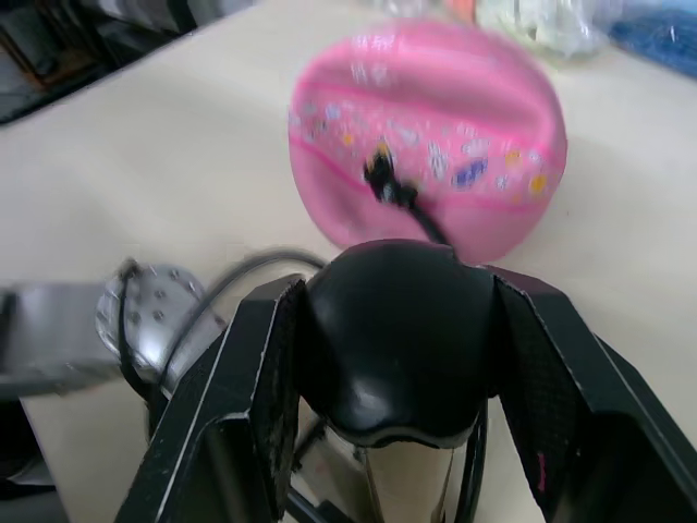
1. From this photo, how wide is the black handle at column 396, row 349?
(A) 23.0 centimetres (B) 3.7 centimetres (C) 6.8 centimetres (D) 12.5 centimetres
B
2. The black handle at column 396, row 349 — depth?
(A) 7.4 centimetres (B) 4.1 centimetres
A
